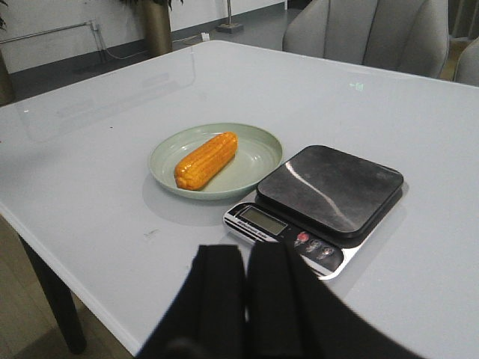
If I'm looking through this camera, how far away is the scale?
[a] 0.420 metres
[b] 0.235 metres
-> [a] 0.420 metres
How wide is the corn, for grasping purposes?
[a] 0.044 metres
[b] 0.021 metres
-> [a] 0.044 metres
camera to the corn distance pls
[a] 0.290 metres
[b] 0.494 metres
-> [b] 0.494 metres
